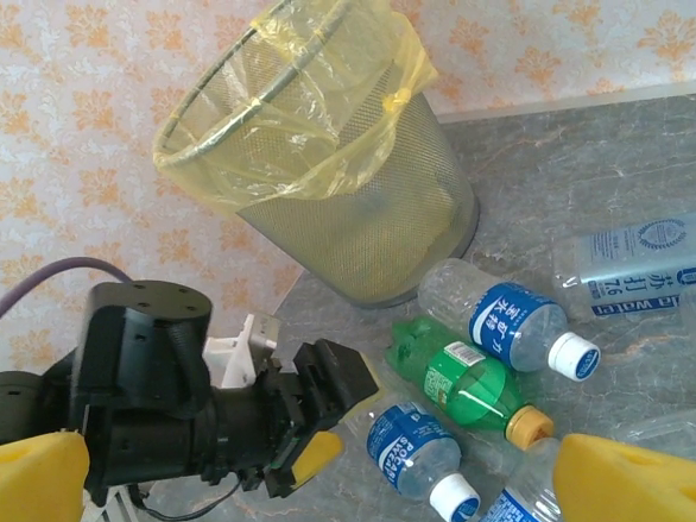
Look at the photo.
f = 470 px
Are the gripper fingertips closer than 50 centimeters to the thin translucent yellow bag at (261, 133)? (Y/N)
Y

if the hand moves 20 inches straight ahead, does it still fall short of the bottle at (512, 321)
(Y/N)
N

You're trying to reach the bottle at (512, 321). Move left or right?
right

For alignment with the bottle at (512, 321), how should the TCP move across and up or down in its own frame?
14.7 centimeters to the right, then 11.0 centimeters down

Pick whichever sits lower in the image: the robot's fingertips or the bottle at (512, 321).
the robot's fingertips

